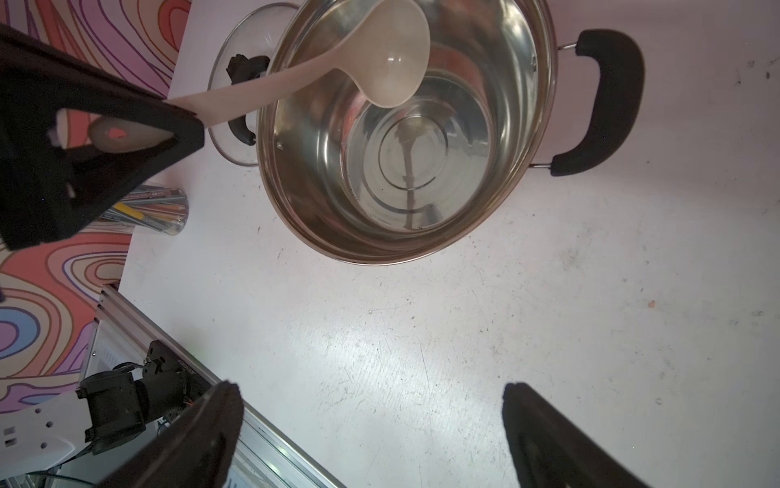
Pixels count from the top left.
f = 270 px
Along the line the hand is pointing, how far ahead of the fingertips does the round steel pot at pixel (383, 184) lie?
The round steel pot at pixel (383, 184): 28.7 cm.
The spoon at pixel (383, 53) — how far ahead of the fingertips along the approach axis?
Around 26.7 cm forward.
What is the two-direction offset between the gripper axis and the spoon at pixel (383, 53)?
You'd move 0.4 cm right and 12.5 cm up.
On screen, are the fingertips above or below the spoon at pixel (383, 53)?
In the picture, the fingertips are below the spoon at pixel (383, 53).
